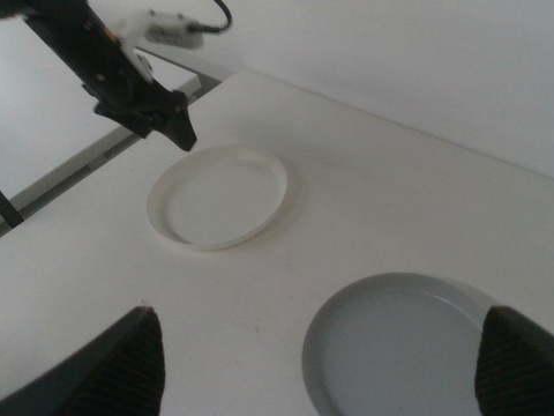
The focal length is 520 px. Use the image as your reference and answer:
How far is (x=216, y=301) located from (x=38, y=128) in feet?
1.617

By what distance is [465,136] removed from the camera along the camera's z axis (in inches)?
26.27

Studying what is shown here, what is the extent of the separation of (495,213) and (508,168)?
78 millimetres

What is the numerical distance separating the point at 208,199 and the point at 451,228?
308 mm

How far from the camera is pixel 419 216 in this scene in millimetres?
611

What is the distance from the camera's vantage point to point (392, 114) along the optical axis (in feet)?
2.426

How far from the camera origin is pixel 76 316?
59.5 cm

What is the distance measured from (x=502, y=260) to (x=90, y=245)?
489mm

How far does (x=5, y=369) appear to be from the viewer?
56.3cm

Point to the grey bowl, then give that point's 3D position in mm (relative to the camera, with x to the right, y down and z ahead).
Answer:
(409,346), at (127, 133, 501)

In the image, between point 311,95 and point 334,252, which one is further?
point 311,95

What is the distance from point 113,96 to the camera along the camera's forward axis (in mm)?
544

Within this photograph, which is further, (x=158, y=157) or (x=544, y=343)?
(x=158, y=157)

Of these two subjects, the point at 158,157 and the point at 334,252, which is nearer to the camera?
the point at 334,252

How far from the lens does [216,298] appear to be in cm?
58.0

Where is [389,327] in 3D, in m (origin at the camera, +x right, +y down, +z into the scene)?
(0.112, 0.119, 0.518)

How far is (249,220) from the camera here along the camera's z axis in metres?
0.652

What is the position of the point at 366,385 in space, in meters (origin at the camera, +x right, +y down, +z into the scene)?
(0.083, 0.164, 0.481)
